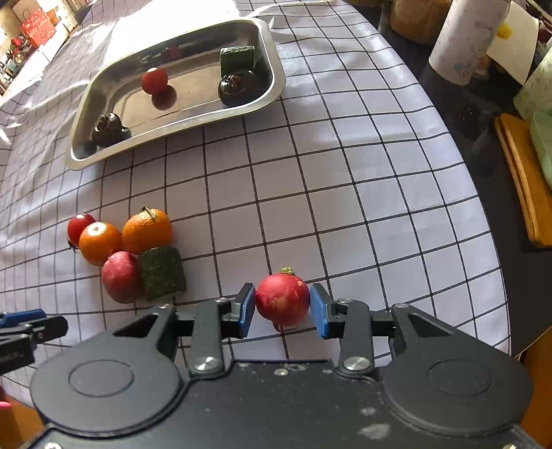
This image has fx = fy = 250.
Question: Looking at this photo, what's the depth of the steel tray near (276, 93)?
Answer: About 20.4cm.

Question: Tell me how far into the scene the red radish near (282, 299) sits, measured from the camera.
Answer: It's 12.6cm away.

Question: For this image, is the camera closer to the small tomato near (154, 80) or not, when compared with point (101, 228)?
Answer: No.

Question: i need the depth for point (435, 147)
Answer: It's 21.5cm away.

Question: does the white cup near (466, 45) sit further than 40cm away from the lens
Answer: No.

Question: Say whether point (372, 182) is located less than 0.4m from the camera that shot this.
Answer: Yes.

